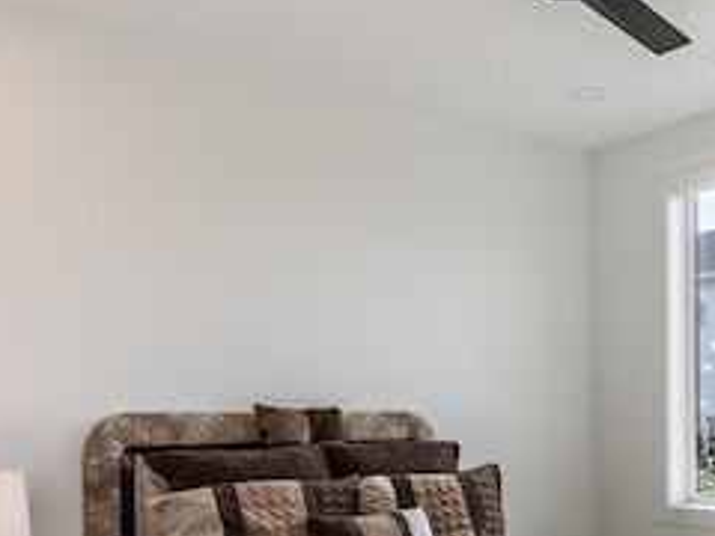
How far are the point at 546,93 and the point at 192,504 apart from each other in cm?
235

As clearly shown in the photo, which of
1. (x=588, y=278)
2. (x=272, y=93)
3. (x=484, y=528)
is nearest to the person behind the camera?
(x=484, y=528)

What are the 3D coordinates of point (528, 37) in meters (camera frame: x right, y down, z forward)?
(0.66, -0.86, 3.69)

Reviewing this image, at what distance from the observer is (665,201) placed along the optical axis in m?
4.63

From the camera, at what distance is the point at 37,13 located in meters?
3.81

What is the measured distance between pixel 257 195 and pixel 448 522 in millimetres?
1576

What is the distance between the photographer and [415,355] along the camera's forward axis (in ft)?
14.5

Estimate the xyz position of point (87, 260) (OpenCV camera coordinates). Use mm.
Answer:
(-937, -4, 3744)

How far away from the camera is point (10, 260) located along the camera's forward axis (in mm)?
3615

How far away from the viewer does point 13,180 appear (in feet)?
12.0

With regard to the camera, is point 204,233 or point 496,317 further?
point 496,317

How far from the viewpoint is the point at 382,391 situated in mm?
4284

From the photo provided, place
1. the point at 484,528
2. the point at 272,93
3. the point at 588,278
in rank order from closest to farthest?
the point at 484,528 → the point at 272,93 → the point at 588,278

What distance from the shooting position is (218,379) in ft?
12.9

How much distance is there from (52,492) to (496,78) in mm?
2380

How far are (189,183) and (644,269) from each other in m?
2.22

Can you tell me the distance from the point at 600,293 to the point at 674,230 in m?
0.56

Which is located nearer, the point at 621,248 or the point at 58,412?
the point at 58,412

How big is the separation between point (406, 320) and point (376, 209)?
1.67ft

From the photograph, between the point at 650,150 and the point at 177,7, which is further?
the point at 650,150

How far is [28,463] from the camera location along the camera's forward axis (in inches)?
139

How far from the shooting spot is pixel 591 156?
16.8ft

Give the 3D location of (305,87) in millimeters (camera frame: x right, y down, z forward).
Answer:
(-186, -745, 4314)
